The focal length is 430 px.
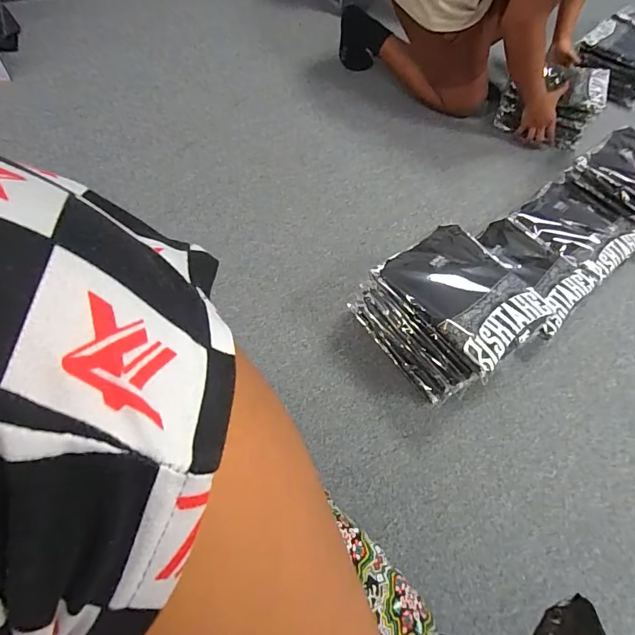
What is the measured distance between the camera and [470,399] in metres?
0.922

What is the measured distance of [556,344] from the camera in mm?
1006

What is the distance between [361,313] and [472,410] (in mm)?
314

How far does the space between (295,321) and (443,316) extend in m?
0.344

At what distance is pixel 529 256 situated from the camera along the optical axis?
1022mm

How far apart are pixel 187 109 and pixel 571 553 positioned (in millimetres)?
1455

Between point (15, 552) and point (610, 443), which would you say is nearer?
point (15, 552)

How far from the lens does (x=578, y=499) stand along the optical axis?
0.835 meters

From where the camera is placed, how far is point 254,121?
4.176 ft

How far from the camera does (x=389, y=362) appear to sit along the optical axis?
0.943 meters

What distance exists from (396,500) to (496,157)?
1039mm

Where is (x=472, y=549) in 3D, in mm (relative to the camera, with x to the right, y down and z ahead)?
(283, 424, 781)

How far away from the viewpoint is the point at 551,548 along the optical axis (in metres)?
0.788

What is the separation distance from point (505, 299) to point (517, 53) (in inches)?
30.43

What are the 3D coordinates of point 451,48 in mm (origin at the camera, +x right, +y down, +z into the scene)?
(355, -712, 1134)

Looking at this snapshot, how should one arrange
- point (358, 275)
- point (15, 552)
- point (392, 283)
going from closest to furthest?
1. point (15, 552)
2. point (392, 283)
3. point (358, 275)

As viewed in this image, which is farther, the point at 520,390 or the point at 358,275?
the point at 358,275

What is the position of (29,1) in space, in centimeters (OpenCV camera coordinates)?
(-90.9, -99.6, 134.8)

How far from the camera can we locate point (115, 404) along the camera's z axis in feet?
0.338

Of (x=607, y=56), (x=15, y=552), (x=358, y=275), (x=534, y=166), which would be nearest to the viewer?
(x=15, y=552)

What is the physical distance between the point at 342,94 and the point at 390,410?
3.376ft

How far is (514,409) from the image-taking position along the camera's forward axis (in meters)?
0.919

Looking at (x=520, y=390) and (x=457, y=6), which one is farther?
(x=457, y=6)
